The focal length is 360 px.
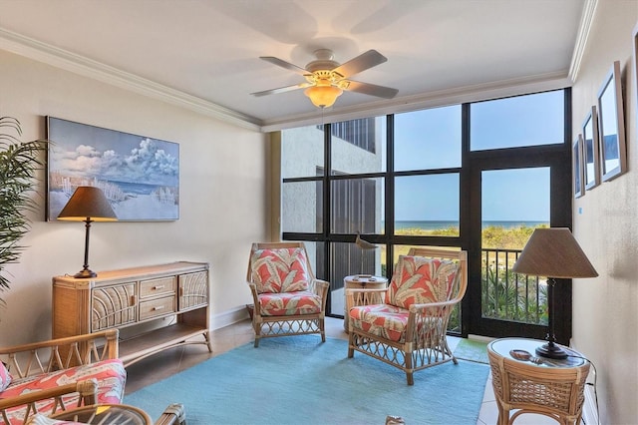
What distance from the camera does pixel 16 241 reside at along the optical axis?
103 inches

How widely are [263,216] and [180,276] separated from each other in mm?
1927

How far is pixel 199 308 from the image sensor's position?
355cm

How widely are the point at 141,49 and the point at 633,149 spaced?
3188mm

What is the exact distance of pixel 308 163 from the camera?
498 cm

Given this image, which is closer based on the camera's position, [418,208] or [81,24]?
[81,24]

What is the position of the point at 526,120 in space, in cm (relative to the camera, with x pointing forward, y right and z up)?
(362, 209, 93)

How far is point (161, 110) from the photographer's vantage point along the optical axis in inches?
146

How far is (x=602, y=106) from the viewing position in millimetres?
1864

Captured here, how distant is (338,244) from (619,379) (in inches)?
131

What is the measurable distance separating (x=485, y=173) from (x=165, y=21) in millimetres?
3228

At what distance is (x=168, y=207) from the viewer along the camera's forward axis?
3.75 metres

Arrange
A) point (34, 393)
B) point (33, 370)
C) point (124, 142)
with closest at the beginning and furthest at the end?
point (34, 393) → point (33, 370) → point (124, 142)

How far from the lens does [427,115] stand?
4160 mm

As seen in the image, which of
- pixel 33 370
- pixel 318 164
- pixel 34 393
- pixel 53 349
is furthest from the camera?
pixel 318 164

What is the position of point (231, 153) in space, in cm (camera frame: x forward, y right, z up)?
(456, -111, 75)

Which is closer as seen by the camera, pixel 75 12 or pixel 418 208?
pixel 75 12

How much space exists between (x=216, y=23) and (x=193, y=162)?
189 centimetres

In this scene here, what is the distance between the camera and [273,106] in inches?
172

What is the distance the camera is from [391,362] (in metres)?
2.93

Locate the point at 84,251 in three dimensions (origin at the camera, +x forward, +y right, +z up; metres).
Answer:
(3.04, -1.98, -0.33)

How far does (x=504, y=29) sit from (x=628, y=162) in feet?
5.01
